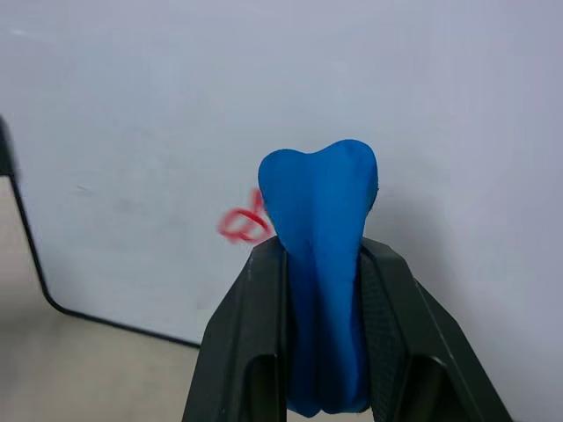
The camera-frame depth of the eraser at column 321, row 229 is 0.085m.
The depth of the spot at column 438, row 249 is 0.135m.
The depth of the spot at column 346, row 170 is 0.089m.
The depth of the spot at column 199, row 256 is 0.168m.
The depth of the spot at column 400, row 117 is 0.120m.
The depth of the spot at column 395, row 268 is 0.072m.
